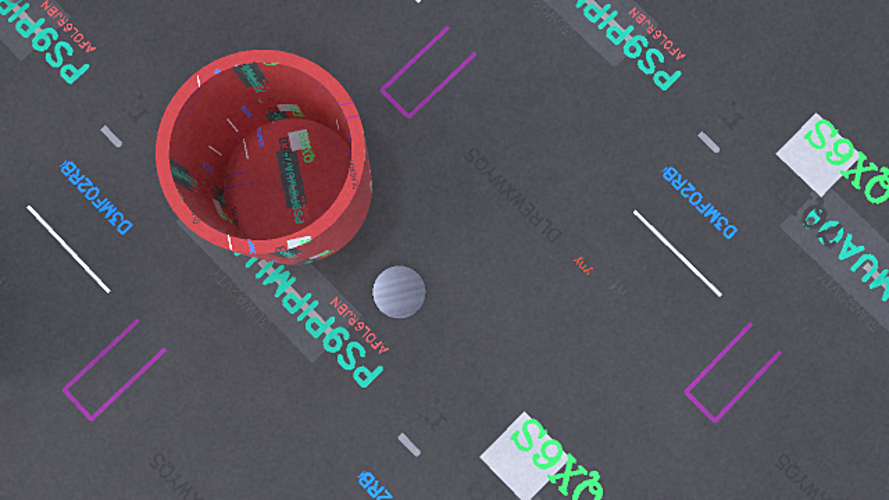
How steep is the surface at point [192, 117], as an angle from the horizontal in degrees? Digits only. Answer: 89
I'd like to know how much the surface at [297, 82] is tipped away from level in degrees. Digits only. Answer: 88
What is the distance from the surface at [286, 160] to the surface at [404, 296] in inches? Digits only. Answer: 3.0
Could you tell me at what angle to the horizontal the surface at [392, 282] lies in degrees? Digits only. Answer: 0
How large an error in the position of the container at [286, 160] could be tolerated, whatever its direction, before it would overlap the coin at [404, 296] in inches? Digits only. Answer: 0.8
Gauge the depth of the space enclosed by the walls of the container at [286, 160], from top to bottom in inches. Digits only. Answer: 2.4
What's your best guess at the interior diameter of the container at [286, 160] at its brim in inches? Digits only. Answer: 2.5
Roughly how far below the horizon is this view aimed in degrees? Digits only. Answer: 83
